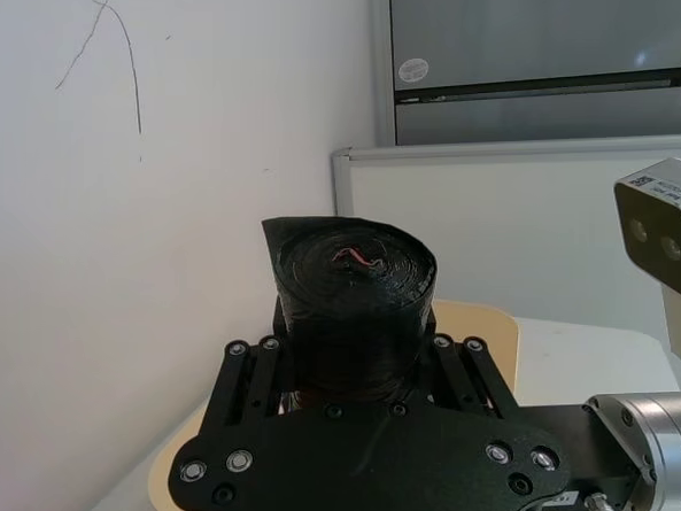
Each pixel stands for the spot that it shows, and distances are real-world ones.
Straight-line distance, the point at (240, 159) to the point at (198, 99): 9.6 centimetres.
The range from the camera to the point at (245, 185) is 59.7 centimetres.
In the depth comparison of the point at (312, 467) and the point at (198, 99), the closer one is the point at (312, 467).
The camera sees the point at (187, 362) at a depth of 51.5 centimetres.
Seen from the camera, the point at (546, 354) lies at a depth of 56.3 centimetres.
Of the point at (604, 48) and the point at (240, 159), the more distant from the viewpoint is the point at (604, 48).
